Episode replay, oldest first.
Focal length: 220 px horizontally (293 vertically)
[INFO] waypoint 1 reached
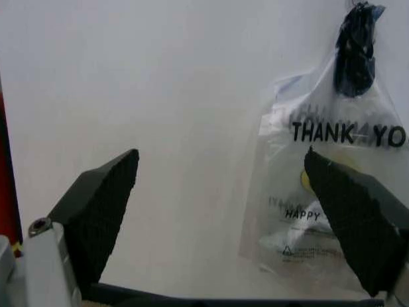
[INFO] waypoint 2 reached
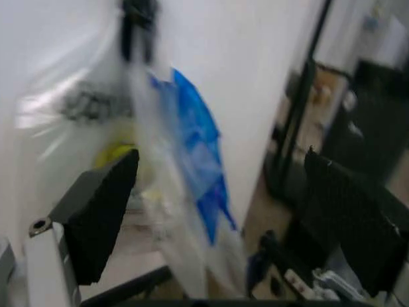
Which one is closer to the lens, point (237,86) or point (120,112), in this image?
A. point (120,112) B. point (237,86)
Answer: A. point (120,112)
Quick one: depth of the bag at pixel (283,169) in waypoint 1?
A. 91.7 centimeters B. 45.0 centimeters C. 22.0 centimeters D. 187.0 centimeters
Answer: B. 45.0 centimeters
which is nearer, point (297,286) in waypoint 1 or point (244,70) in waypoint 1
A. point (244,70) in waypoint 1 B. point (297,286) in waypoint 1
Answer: A. point (244,70) in waypoint 1
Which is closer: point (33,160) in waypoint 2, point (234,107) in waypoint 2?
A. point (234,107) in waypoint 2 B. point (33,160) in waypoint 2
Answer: B. point (33,160) in waypoint 2
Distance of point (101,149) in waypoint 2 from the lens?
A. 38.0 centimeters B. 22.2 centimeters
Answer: A. 38.0 centimeters
